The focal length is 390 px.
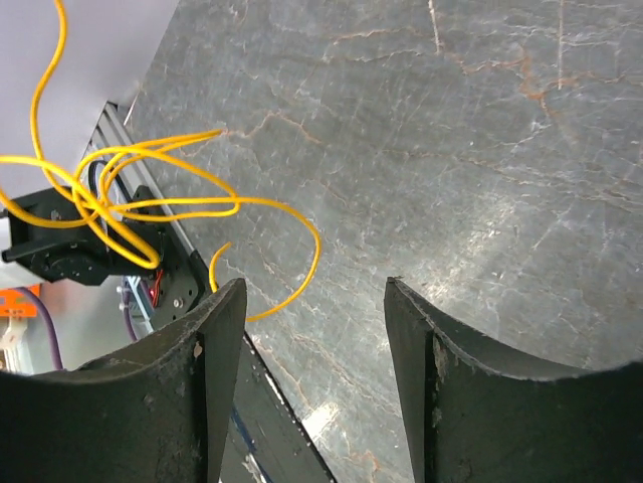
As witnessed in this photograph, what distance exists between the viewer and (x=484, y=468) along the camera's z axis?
0.068 metres

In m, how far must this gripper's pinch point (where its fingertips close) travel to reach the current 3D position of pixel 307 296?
0.189

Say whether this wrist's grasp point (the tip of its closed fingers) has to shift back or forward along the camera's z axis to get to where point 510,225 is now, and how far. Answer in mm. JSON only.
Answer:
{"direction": "forward", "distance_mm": 93}

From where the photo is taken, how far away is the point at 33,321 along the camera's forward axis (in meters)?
0.719

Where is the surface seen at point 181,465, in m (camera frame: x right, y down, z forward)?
(-0.028, 0.045, 0.079)

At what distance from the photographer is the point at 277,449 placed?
33.8 cm

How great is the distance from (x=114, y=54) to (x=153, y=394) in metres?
0.676

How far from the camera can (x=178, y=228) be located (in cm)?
46.5

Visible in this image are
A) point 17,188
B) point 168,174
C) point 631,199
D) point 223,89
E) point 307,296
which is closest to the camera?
point 631,199

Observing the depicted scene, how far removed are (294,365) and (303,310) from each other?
48mm

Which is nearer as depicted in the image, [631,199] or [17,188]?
[631,199]

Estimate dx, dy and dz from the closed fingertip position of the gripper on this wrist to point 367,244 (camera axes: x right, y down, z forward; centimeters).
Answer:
(3.9, -1.7, 15.6)

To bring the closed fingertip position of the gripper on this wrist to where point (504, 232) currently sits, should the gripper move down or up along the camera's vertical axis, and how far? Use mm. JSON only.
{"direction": "up", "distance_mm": 24}

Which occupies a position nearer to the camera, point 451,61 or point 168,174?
point 451,61

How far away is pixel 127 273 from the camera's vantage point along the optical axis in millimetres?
427

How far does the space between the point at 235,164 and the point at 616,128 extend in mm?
322

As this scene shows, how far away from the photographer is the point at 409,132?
0.291 meters

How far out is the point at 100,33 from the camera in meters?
0.567

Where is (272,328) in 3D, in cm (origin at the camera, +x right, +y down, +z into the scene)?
(-4.3, 7.8, 35.8)

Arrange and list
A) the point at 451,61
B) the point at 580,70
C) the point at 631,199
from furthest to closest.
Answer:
the point at 451,61, the point at 580,70, the point at 631,199

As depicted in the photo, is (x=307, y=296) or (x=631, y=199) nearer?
(x=631, y=199)

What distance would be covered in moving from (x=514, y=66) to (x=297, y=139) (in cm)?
18.4

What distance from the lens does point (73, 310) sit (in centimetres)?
62.2

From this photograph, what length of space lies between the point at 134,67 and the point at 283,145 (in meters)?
0.409

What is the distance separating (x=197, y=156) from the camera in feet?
1.505

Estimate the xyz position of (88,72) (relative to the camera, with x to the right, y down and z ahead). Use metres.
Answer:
(-0.351, -0.257, 0.591)

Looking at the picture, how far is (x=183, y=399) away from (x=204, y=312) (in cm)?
3.2
